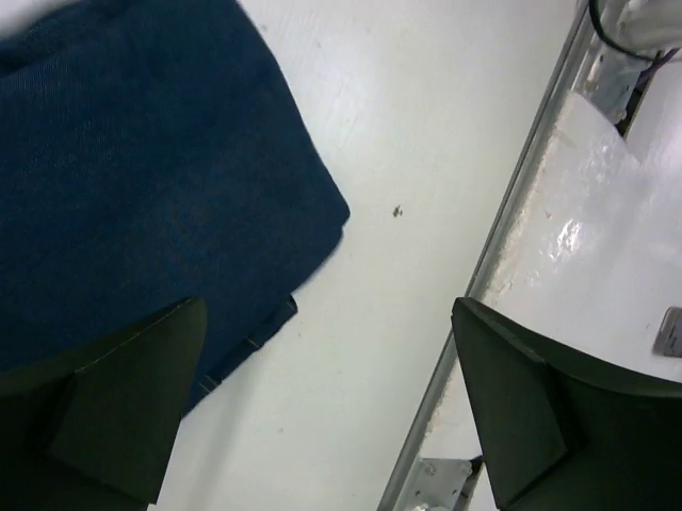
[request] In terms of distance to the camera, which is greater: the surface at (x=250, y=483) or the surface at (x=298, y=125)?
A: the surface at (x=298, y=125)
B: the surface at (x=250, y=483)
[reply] B
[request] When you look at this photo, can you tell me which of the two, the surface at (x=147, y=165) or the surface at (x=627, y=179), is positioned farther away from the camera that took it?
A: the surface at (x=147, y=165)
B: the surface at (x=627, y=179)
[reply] B
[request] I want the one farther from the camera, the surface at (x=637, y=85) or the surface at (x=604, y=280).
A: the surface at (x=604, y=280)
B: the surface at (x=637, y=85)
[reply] A
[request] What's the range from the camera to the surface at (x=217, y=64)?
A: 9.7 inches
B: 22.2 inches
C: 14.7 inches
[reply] A
